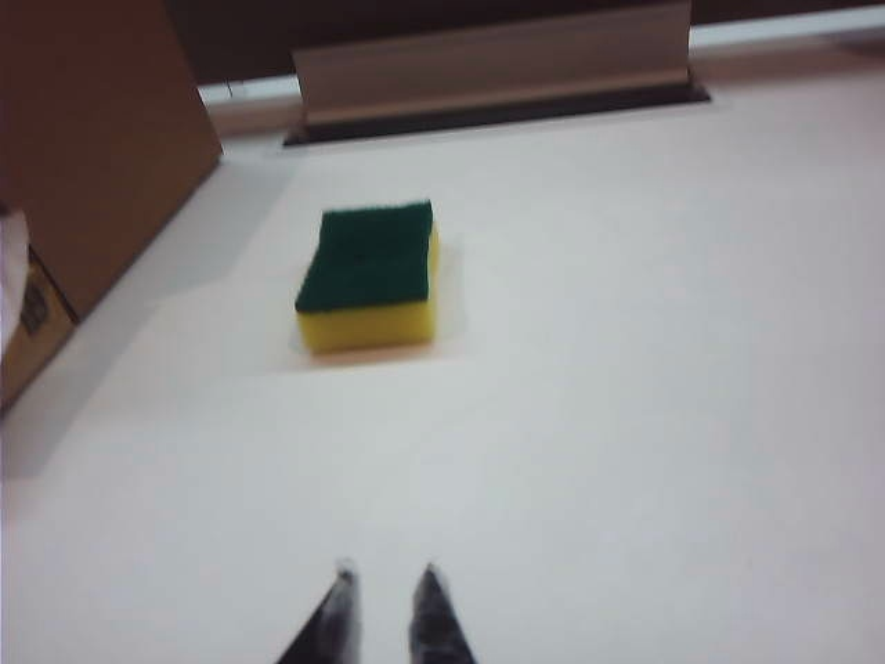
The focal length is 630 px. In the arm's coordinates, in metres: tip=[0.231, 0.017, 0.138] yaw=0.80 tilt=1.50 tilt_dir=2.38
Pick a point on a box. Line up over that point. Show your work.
Box: at (97, 137)
Spot straight below the gripper: below the image
Error right in the image ≈ -0.230 m
Error up in the image ≈ 0.343 m
Image right, in the arm's axes = (cos(yaw), sin(yaw)) = (cos(0.80), sin(0.80)) = (0.697, 0.717)
Image up, in the arm's axes = (-sin(yaw), cos(yaw)) = (-0.717, 0.697)
Move = error right × image right + error up × image up = -0.230 × (0.697, 0.717) + 0.343 × (-0.717, 0.697) = (-0.406, 0.074) m
New position = tip + move = (0.231, 0.017) + (-0.406, 0.074) = (-0.175, 0.091) m
Length of the move = √((-0.406)² + 0.074²) = 0.413 m
Already lined up (within 0.02 m)? 0.413 ≥ 0.02, so no
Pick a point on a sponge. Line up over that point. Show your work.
Sponge: at (367, 277)
Spot straight below the gripper: below the image
Error right in the image ≈ -0.050 m
Error up in the image ≈ 0.233 m
Image right, in the arm's axes = (cos(yaw), sin(yaw)) = (cos(0.80), sin(0.80)) = (0.697, 0.717)
Image up, in the arm's axes = (-sin(yaw), cos(yaw)) = (-0.717, 0.697)
Move = error right × image right + error up × image up = -0.050 × (0.697, 0.717) + 0.233 × (-0.717, 0.697) = (-0.202, 0.127) m
New position = tip + move = (0.231, 0.017) + (-0.202, 0.127) = (0.029, 0.144) m
Length of the move = √((-0.202)² + 0.127²) = 0.239 m
Already lined up (within 0.02 m)? 0.239 ≥ 0.02, so no
